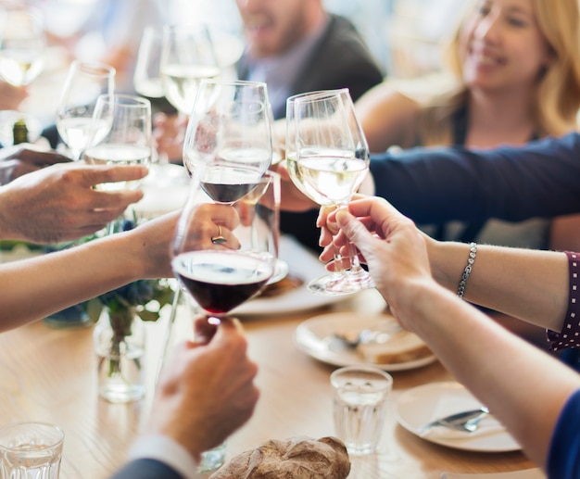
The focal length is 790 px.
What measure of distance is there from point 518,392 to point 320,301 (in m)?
0.88

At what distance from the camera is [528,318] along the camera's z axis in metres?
1.11

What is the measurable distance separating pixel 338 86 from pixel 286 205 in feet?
4.75

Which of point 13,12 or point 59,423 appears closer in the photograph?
point 59,423

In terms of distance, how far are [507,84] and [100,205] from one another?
1.50 m

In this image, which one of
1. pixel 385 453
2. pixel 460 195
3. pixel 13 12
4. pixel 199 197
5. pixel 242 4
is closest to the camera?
pixel 199 197

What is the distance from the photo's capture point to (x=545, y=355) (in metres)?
0.72

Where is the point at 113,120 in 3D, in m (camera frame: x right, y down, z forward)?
(-0.28, -0.19, 1.26)

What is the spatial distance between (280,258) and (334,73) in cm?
117

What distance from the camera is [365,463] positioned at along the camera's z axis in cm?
104

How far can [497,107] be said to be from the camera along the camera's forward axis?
7.87ft

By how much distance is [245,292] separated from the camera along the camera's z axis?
2.52ft

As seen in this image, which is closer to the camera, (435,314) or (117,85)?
(435,314)

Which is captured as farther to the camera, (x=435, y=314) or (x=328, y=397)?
(x=328, y=397)

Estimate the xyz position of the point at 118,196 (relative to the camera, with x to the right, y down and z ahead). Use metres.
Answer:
(-0.26, -0.07, 1.21)

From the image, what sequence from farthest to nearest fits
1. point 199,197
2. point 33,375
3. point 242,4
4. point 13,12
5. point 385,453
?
point 242,4
point 13,12
point 33,375
point 385,453
point 199,197

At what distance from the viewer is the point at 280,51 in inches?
120

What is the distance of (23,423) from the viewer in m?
0.95

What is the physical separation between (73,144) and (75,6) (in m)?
4.64

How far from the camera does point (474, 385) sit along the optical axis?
73 centimetres

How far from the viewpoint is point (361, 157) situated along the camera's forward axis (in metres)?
1.05

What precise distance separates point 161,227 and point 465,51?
1.60 metres

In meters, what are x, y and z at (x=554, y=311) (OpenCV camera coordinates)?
(0.37, 0.10, 1.10)
